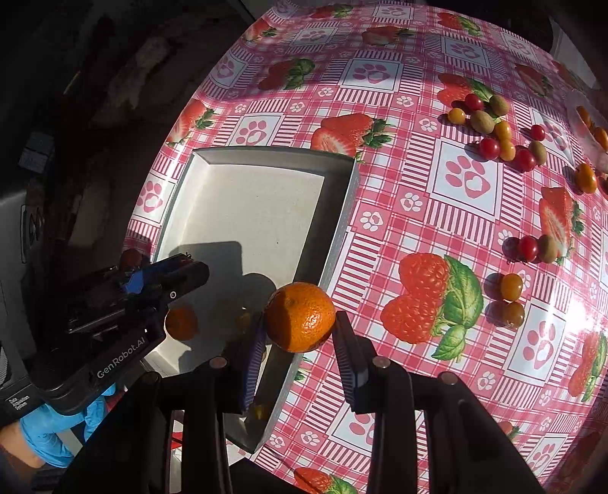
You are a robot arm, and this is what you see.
Along the camera's viewing axis, the point at (463, 349) is 15.2 centimetres out.
The distance from the camera to the point at (371, 129) is 21.2 centimetres.
Looking through the camera, the point at (245, 154) is about 24.2 centimetres away.
Looking through the camera, the point at (383, 174) is about 20.1 centimetres away.
From the point at (245, 154) to the point at (383, 174) it is 15.1 centimetres.
Between the point at (249, 257) and the point at (162, 393), the lens is nearest to the point at (162, 393).
The distance from the camera to the point at (306, 74) is 25.7 centimetres.
Measured point to point, the point at (249, 257) and the point at (306, 74) are 27.0 centimetres apart.
